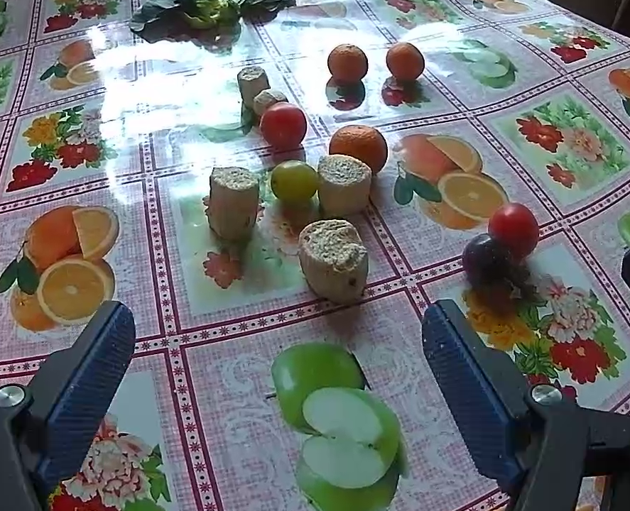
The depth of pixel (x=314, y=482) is 169 millimetres.
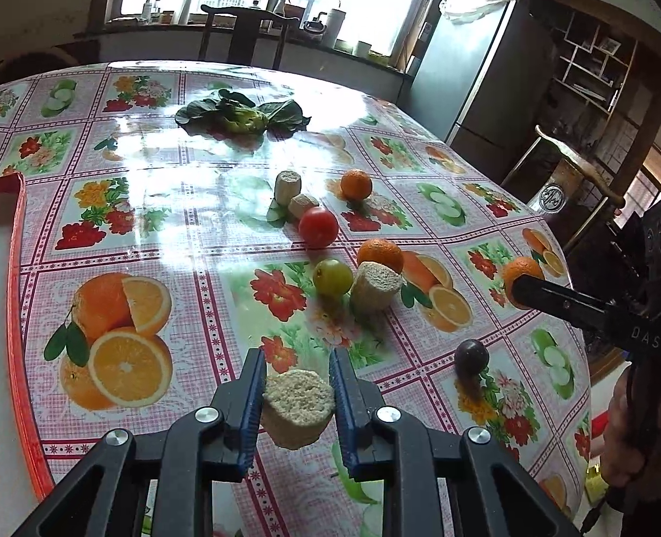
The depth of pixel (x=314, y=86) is 510 millimetres.
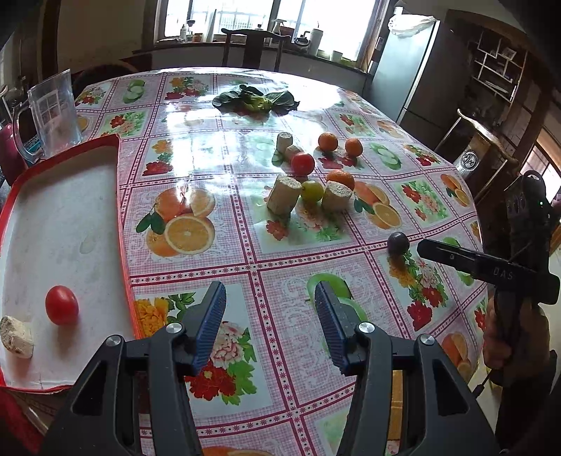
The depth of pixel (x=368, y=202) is 273 millimetres.
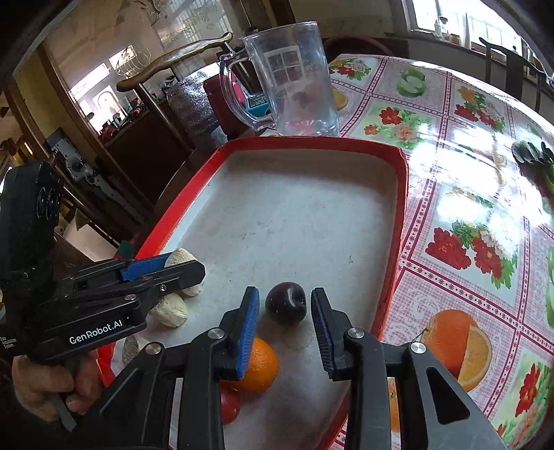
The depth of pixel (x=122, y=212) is 898 millimetres.
